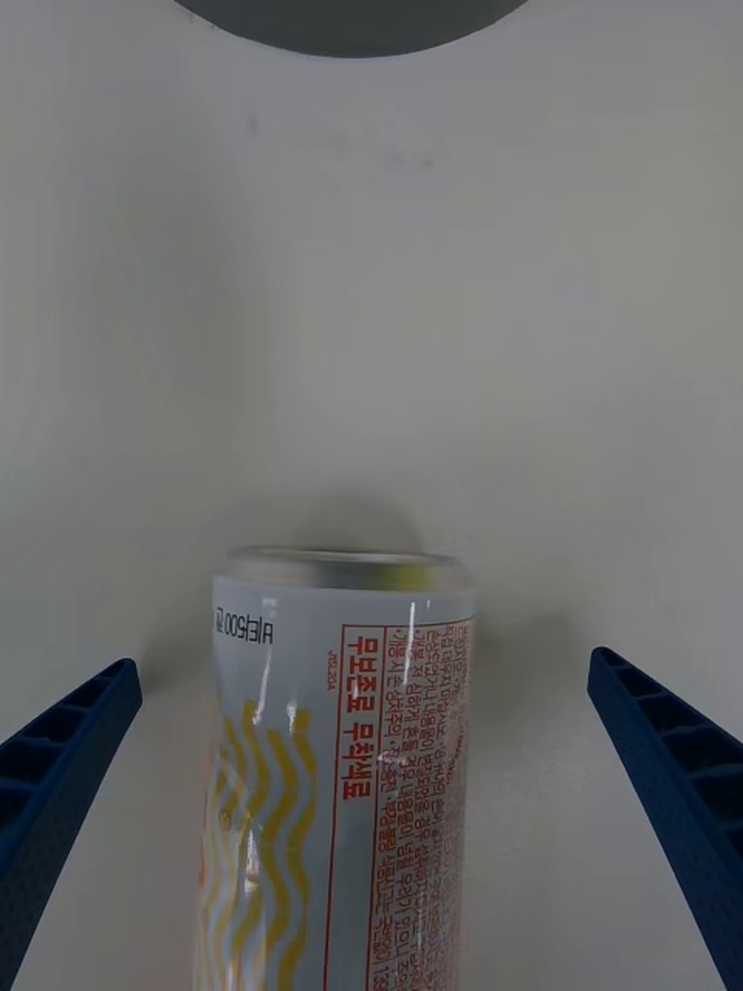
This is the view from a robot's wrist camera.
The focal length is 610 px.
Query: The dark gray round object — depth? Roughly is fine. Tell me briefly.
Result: Somewhere near 15 centimetres.
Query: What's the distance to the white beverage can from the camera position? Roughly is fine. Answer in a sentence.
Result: That's 10 centimetres.
